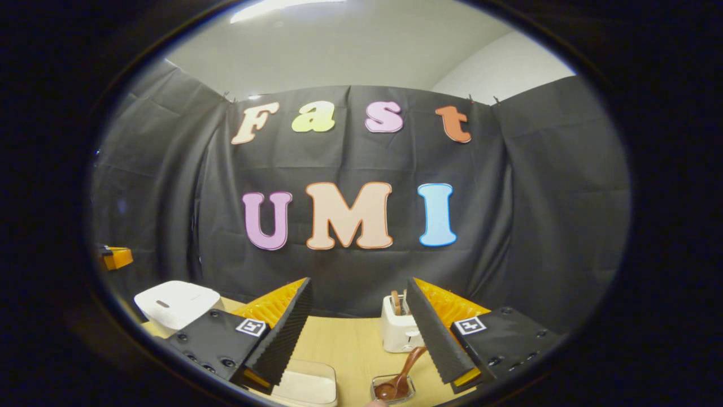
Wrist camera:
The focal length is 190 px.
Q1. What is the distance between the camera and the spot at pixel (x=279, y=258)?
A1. 29.6 in

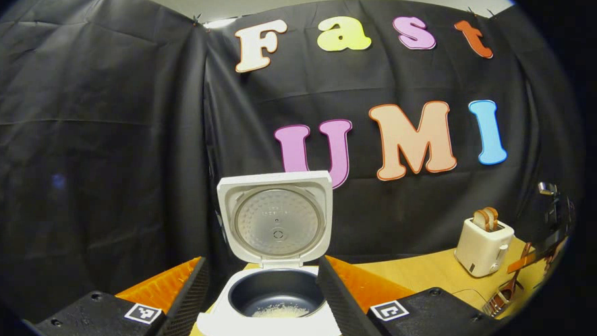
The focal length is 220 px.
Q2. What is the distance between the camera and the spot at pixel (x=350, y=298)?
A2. 3.5 in

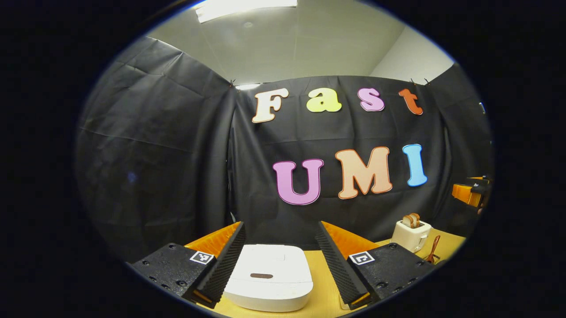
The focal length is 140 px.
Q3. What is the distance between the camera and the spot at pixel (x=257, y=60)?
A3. 60.5 in

